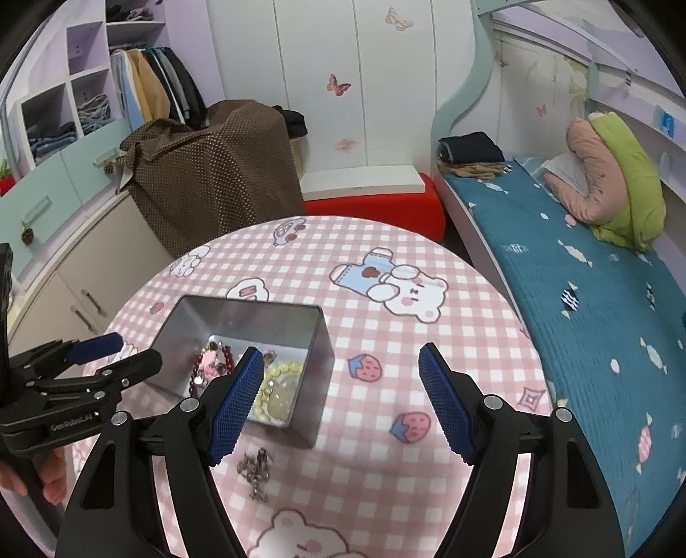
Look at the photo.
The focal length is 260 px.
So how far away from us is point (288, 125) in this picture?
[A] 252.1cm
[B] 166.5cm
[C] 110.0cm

C

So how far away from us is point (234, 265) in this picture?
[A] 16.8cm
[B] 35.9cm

B

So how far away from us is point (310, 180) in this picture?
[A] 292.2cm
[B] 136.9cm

B

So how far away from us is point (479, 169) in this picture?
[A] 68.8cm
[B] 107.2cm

B

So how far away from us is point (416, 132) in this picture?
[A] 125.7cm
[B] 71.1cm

A

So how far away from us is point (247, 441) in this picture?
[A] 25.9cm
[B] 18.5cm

B

